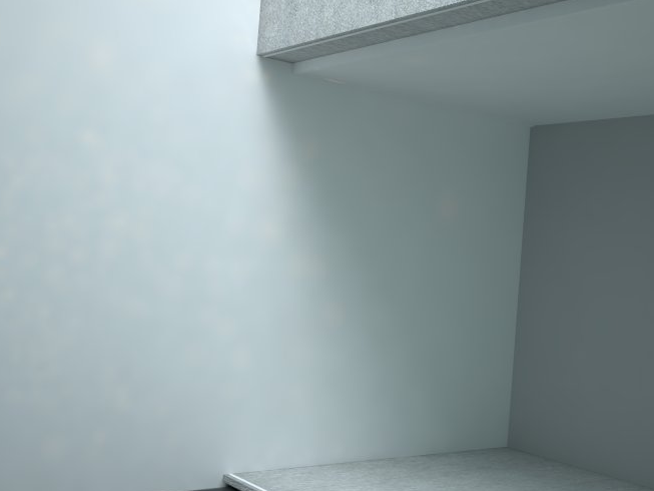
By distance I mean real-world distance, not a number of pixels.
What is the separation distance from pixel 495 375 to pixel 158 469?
223 cm

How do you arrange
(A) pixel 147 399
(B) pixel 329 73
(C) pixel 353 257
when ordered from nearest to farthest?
(A) pixel 147 399 → (B) pixel 329 73 → (C) pixel 353 257

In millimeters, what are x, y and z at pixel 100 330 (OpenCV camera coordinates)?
(-995, 372, 3929)

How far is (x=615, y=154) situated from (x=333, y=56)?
1839mm

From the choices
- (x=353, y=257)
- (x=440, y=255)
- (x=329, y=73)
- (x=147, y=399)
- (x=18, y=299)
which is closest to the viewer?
(x=18, y=299)

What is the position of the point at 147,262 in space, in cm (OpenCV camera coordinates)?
(-81, 7, 405)

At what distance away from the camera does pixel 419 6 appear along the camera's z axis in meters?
3.38

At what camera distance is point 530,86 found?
4349mm

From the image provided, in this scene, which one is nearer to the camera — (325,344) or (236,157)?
(236,157)

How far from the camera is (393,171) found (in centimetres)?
488

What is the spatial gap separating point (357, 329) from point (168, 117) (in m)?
1.53

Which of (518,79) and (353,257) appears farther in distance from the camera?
(353,257)

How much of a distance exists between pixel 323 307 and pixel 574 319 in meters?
1.55

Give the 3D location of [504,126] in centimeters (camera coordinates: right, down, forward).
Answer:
(108, -72, 538)

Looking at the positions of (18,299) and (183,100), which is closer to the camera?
(18,299)

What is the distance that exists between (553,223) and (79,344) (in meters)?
2.89

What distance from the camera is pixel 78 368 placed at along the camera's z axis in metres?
3.88

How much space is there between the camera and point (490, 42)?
3561mm

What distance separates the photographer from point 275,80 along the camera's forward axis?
441 cm

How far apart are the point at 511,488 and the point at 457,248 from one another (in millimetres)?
1421

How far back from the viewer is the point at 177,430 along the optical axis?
4.17m

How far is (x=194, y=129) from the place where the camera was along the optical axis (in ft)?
13.7

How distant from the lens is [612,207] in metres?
4.99
